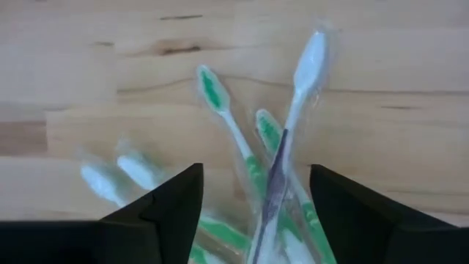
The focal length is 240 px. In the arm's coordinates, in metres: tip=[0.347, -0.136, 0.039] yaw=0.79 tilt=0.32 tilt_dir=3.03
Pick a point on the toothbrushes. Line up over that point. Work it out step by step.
Toothbrushes: at (278, 169)
Going straight down, the gripper lands at: (265, 151)
Gap right in the image ≈ 0.009 m
Gap up in the image ≈ -0.012 m
Image right, in the arm's axes = (cos(yaw), sin(yaw)) = (cos(0.79), sin(0.79)) = (0.704, 0.710)
Image up, in the arm's axes = (-sin(yaw), cos(yaw)) = (-0.710, 0.704)
Move = gap right * image right + gap up * image up = 0.009 * (0.704, 0.710) + (-0.012) * (-0.710, 0.704) = (0.015, -0.002) m
New position = tip + move = (0.347, -0.136) + (0.015, -0.002) = (0.362, -0.138) m
Length of the move = sqrt(0.015^2 + (-0.002)^2) = 0.015 m
Lined up to begin with (within 0.02 m)? 0.015 < 0.02, so yes
